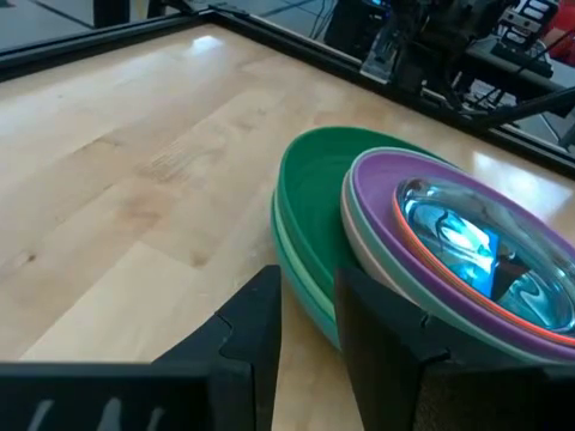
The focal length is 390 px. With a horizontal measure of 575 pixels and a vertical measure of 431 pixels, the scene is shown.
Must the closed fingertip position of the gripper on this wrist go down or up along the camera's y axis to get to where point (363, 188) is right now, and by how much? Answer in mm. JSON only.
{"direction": "up", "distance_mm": 40}

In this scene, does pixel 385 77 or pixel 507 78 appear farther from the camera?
pixel 507 78

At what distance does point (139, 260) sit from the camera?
0.789ft

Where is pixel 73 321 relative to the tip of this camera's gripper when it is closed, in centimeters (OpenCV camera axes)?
(-11.8, 3.6, 8.8)

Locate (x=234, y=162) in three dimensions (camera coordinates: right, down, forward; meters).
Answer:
(-0.049, -0.049, 0.355)

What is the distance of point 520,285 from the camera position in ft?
0.842

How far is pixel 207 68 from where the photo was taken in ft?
1.661

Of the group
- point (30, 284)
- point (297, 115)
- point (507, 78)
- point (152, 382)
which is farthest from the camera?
point (507, 78)

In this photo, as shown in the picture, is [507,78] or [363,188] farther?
[507,78]

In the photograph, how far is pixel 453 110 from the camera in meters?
0.674

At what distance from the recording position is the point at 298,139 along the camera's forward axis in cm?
29.9

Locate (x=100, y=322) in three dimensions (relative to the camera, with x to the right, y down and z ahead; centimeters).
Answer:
(-10.1, 5.7, 20.2)

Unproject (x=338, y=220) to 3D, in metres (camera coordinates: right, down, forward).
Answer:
(0.038, 0.004, 0.294)

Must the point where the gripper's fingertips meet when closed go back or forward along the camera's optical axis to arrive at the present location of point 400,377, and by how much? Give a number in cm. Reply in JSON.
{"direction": "back", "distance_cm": 4.4}

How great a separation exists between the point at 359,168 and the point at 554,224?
35.0 cm

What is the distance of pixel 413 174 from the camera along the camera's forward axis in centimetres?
33.2

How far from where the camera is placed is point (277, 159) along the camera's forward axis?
1.257 feet

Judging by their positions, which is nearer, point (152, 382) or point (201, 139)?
point (152, 382)

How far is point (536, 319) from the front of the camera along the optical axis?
23.3 cm

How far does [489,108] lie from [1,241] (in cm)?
73.0

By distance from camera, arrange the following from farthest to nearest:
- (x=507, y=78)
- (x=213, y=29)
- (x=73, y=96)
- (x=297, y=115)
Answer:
1. (x=507, y=78)
2. (x=213, y=29)
3. (x=297, y=115)
4. (x=73, y=96)

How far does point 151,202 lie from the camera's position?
0.282 metres

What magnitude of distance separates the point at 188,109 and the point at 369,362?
373 mm

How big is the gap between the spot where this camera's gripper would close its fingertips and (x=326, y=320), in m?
0.100

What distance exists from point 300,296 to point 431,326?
147 mm

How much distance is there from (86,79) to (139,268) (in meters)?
0.254

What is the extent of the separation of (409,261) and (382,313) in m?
0.147
